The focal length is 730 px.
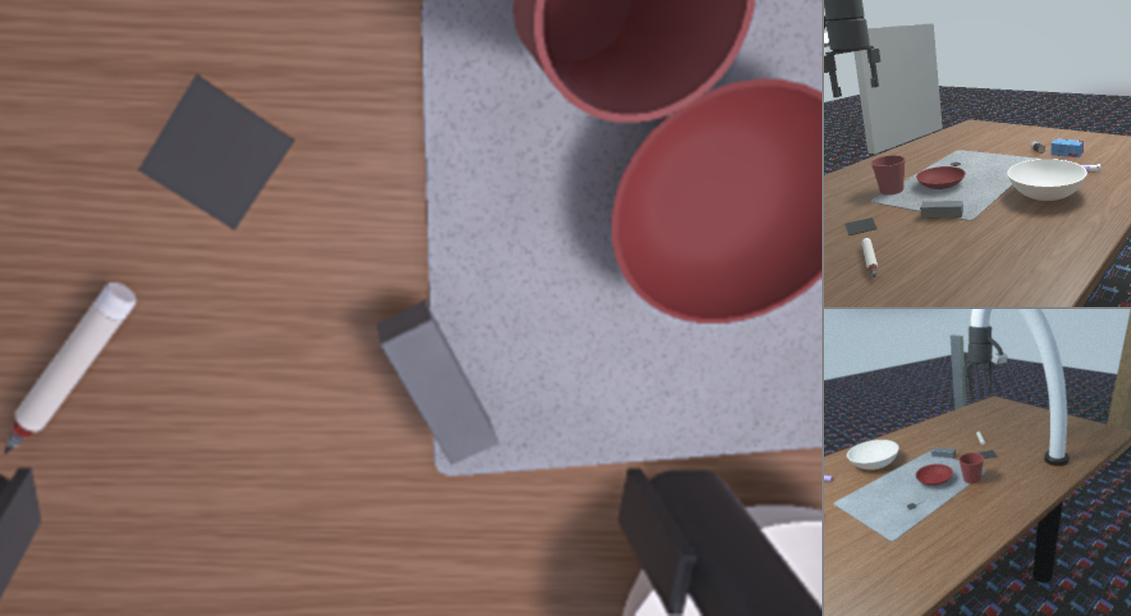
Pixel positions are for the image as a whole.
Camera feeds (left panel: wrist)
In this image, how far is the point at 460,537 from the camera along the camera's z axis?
484 mm

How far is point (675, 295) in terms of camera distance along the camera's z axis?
40.3 cm

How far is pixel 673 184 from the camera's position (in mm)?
390

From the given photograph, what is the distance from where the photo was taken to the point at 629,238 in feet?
1.280

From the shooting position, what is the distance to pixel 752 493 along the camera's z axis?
495 mm

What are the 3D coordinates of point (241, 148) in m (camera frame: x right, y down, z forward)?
(-0.087, -0.081, 0.357)

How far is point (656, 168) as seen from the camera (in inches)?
15.10

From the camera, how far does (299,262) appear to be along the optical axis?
389mm

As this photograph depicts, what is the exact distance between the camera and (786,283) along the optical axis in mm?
403

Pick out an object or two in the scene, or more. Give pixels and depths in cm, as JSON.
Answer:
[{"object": "tile", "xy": [216, 152], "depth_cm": 35.7}, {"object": "block", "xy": [436, 382], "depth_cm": 39.9}, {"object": "cup", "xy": [640, 3], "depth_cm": 34.2}, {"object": "bowl", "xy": [740, 201], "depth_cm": 39.9}, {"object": "marker", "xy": [70, 361], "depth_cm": 37.8}]
